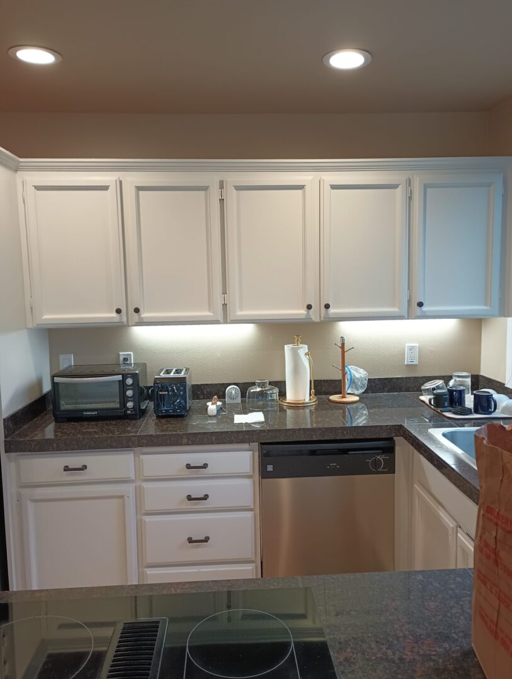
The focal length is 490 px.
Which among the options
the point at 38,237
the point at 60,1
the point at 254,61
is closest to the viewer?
the point at 60,1

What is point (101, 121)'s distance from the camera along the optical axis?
2611 millimetres

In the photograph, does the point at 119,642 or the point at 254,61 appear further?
the point at 254,61

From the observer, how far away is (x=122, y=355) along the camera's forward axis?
2.75m

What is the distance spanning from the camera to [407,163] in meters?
2.46

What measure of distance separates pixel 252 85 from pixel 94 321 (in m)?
1.34

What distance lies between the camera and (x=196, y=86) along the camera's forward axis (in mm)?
2250

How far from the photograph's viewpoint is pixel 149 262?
244 cm

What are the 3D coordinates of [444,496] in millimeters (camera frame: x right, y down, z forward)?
(702, 586, 1837)

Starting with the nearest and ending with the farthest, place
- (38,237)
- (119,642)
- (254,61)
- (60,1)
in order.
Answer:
(119,642)
(60,1)
(254,61)
(38,237)

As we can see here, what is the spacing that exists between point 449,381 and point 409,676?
7.52ft

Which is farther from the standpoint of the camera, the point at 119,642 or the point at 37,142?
the point at 37,142

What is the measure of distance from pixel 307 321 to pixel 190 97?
1238 millimetres

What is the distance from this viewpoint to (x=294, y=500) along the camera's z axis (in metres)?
2.21

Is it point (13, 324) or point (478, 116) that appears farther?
point (478, 116)

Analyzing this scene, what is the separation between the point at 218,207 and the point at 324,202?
0.53 meters

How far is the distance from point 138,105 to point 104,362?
1.37 metres

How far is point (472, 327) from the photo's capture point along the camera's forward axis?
9.37 ft

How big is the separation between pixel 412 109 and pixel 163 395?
201cm

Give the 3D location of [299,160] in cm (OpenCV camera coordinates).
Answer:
(22, -92, 251)

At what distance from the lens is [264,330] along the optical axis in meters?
2.79

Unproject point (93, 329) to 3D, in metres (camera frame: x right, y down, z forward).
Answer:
(-0.90, -0.06, 2.73)

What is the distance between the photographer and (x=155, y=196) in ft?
7.89
